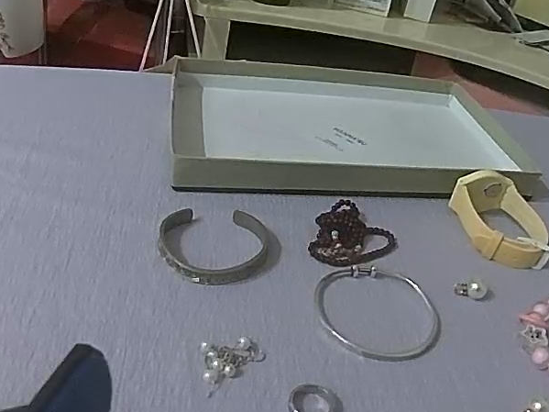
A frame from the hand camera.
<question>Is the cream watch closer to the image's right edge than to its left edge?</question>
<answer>yes</answer>
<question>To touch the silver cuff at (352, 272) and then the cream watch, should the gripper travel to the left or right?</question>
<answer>right</answer>
